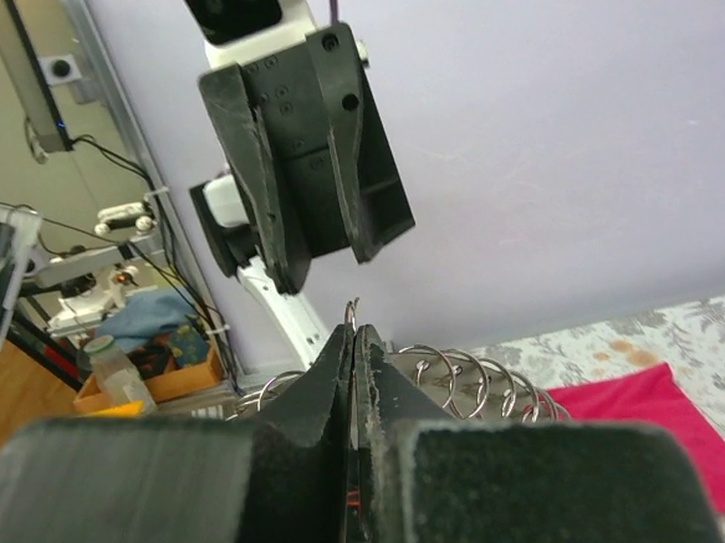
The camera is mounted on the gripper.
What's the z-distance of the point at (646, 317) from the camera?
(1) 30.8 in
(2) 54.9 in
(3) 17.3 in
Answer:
1
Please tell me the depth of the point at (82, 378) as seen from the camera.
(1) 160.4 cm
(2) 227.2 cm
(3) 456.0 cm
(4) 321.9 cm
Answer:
1
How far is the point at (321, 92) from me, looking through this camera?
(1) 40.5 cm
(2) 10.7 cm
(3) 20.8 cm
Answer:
3
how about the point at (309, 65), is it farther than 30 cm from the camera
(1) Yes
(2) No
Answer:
2
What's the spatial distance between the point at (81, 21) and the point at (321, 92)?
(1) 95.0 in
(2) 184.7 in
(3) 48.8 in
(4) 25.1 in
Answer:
4
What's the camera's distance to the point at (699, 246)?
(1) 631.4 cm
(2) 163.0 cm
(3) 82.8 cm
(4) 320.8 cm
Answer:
3
